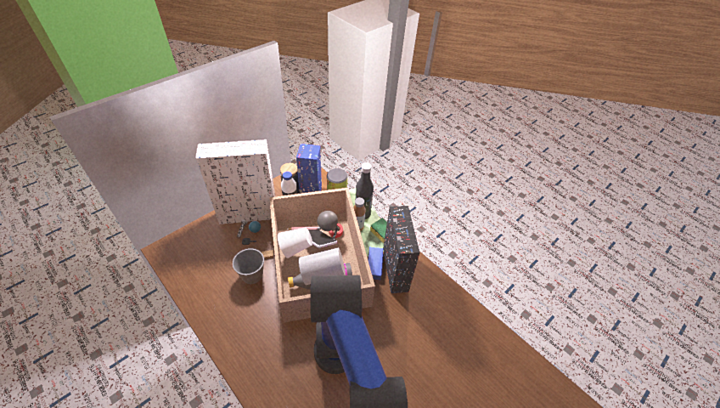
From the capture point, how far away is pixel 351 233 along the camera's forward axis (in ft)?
4.29

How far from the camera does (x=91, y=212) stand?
8.029 ft

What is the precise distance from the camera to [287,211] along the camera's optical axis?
1332 millimetres

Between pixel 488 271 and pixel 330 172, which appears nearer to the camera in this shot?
pixel 330 172

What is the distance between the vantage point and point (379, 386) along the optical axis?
69.5 centimetres

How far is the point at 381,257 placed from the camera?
49.51 inches

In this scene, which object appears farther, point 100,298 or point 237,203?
point 100,298

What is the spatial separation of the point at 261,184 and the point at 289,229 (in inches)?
7.56

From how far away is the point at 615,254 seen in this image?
242.4 cm

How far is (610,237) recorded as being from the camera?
2.51m

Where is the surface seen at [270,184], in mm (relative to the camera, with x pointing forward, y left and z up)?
(1244, 283, 63)

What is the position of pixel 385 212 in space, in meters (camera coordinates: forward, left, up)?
(2.564, -0.163, -0.053)

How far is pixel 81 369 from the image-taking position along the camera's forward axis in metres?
1.84

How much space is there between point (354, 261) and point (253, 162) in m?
0.44

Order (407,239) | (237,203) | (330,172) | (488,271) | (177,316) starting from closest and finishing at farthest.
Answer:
(407,239), (237,203), (330,172), (177,316), (488,271)

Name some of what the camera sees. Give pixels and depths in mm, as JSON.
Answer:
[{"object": "box", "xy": [238, 179], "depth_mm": 1208}, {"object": "mug", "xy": [322, 264], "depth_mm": 1084}, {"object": "bottle", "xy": [360, 212], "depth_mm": 1283}]

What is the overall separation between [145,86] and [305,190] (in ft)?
1.92

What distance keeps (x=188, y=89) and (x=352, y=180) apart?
1585 mm
